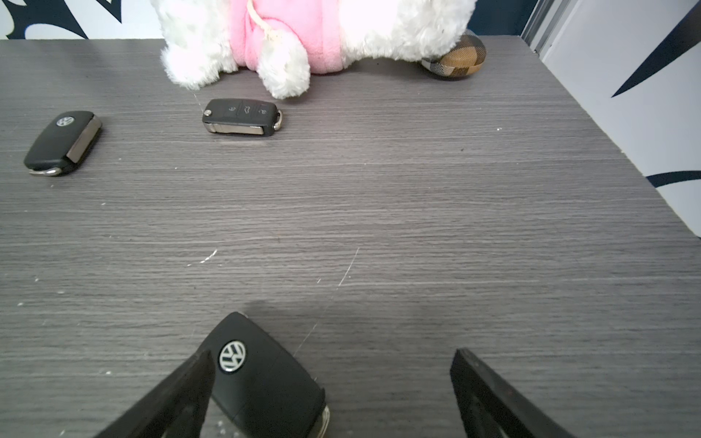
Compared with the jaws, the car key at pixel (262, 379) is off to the left.
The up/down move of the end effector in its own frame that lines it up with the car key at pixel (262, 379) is 2.5 cm down.
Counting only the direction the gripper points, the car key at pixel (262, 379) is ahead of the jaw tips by 0.9 cm.
